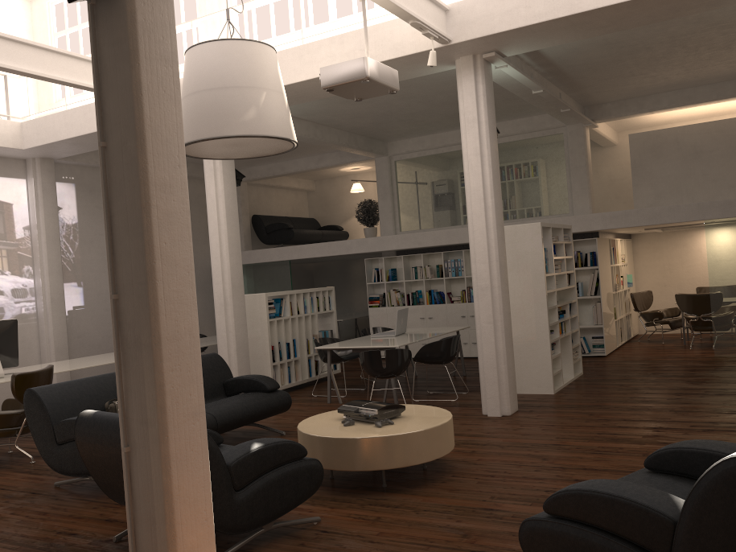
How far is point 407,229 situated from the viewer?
58.1 feet

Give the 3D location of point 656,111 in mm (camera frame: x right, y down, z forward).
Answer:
(5957, -3394, 14785)

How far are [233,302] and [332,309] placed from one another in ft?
10.2

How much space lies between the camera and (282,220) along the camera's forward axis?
21378 millimetres

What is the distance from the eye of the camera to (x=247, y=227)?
66.4 feet

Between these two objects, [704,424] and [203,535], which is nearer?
[203,535]

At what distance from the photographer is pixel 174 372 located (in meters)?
4.39

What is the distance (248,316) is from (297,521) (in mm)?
7427

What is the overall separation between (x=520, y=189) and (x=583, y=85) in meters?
3.31

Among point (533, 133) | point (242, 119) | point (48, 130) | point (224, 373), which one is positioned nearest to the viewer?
point (242, 119)

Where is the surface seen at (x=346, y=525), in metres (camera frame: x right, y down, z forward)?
(-0.18, 2.09, 5.99)

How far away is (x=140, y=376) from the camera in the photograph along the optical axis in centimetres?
435

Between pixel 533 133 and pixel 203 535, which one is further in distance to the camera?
pixel 533 133

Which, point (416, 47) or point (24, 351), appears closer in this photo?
point (416, 47)

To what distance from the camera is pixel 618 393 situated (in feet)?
35.5

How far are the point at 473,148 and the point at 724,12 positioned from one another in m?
3.96

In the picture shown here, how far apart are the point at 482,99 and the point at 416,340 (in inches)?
160

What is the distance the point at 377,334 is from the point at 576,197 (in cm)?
564

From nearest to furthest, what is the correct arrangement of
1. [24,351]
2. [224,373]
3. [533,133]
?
[224,373]
[24,351]
[533,133]

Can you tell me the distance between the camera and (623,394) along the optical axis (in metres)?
10.7

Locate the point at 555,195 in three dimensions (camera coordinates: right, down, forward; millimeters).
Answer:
(4167, -1798, 15912)

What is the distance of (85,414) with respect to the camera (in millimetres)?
5850

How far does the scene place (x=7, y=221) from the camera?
14.2 metres
